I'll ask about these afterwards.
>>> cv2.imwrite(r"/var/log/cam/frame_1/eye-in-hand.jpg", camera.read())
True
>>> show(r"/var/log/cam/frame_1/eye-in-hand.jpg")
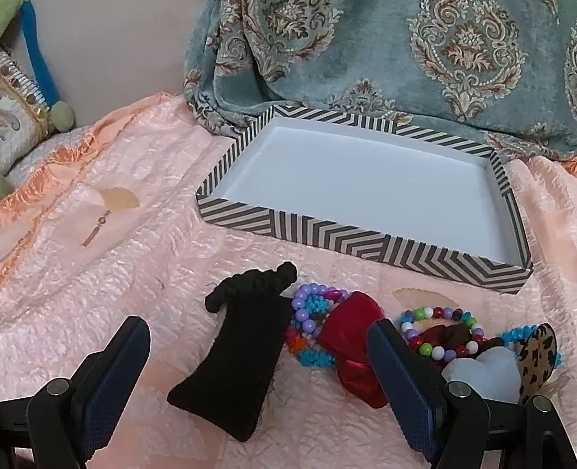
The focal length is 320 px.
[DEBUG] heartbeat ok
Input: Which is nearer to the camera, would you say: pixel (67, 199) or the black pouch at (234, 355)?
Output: The black pouch at (234, 355) is closer to the camera.
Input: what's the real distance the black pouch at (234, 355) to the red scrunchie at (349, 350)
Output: My estimate is 72 mm.
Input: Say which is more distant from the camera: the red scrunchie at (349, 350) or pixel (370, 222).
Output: It's pixel (370, 222).
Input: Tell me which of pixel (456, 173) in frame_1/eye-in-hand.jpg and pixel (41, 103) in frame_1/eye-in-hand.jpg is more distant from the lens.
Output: It's pixel (41, 103) in frame_1/eye-in-hand.jpg.
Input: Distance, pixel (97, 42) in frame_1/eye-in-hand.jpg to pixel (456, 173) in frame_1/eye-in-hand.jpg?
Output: About 710 mm apart.
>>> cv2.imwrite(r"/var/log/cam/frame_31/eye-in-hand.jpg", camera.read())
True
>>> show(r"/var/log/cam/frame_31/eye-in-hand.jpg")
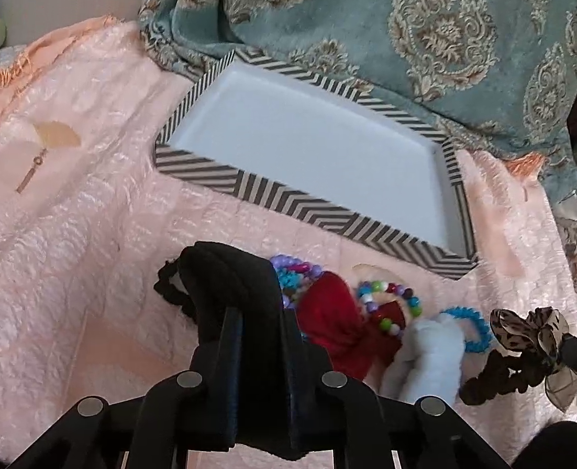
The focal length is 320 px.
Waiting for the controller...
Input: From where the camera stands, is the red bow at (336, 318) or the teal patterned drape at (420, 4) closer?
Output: The red bow, it seems.
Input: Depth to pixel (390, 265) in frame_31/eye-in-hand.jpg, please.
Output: 297 mm.
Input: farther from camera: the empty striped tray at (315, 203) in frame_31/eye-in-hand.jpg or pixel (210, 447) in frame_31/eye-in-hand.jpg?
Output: It's the empty striped tray at (315, 203) in frame_31/eye-in-hand.jpg.
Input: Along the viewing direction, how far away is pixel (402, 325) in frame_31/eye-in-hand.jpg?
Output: About 248 mm from the camera.
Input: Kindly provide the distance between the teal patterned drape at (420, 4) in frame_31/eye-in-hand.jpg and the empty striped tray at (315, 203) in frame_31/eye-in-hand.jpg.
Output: roughly 407 mm
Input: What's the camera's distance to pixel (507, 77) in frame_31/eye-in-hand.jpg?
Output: It's roughly 433 mm from the lens.
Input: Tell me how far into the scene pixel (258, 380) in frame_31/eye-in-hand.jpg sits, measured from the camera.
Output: 98 mm from the camera.
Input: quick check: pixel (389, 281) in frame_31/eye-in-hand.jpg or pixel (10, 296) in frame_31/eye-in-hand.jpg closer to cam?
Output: Pixel (10, 296) in frame_31/eye-in-hand.jpg sits closer.
